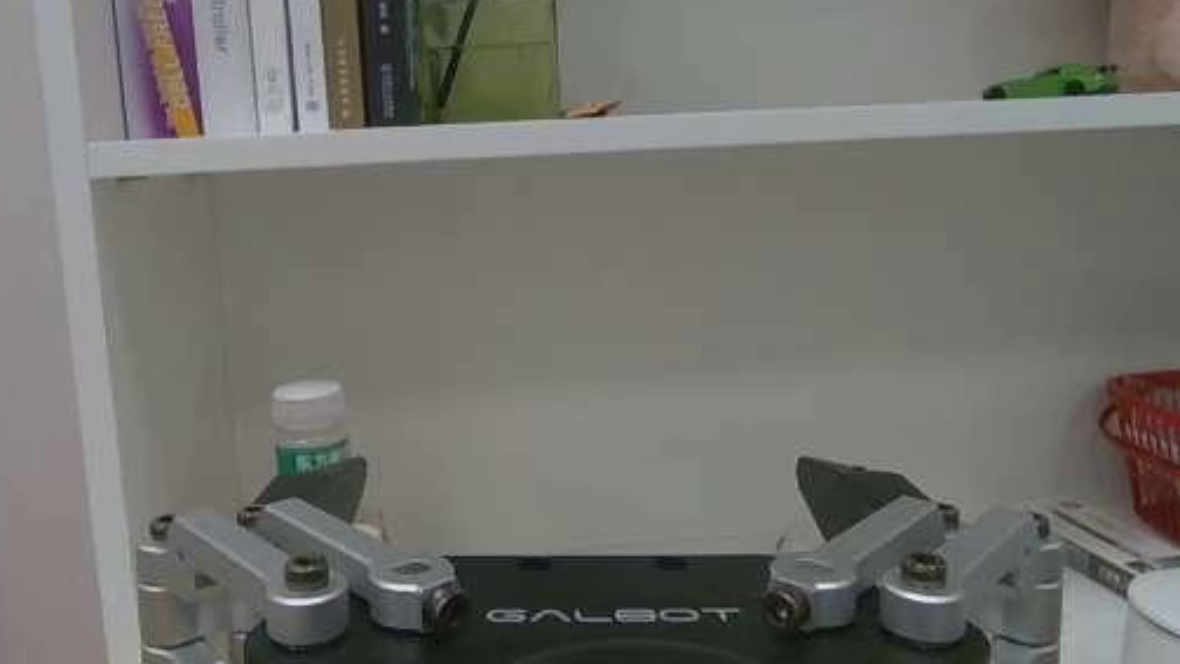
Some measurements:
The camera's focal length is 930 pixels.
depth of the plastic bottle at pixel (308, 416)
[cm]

51.3

